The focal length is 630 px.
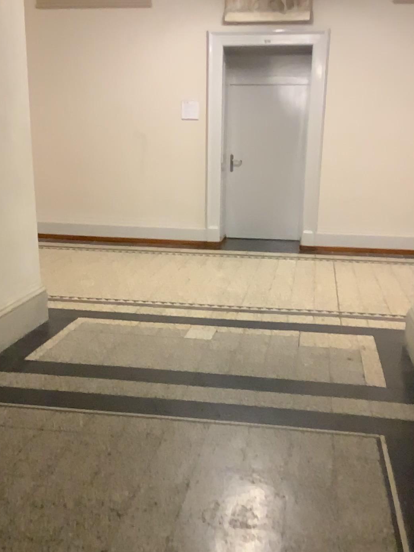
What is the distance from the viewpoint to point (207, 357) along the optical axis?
405 cm

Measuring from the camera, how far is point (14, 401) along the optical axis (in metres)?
3.35

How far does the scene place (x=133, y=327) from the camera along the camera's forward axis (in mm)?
4594

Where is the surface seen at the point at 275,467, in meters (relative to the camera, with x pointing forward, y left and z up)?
(2.71, -0.30, -0.83)

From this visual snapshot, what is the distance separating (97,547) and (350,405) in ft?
5.42

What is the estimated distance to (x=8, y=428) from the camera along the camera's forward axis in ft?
9.98

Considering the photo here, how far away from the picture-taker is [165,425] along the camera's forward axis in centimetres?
309

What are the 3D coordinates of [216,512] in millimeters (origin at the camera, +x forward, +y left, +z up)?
(2393, -36, -903)

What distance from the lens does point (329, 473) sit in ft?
8.73

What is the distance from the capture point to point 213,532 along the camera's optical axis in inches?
89.3

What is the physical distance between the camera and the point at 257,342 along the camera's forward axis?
4.33 m

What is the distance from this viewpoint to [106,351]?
4124 mm

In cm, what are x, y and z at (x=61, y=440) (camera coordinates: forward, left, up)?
(292, 68, -77)
